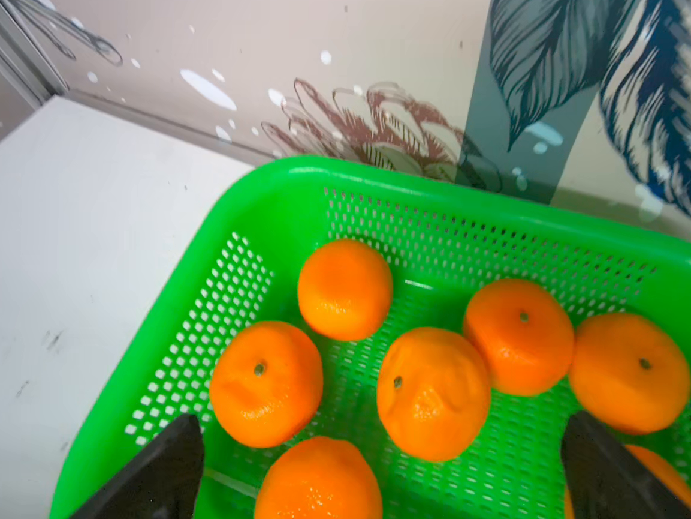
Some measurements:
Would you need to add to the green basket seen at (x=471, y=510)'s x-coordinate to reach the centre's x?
no

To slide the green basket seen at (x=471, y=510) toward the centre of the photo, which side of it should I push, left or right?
right

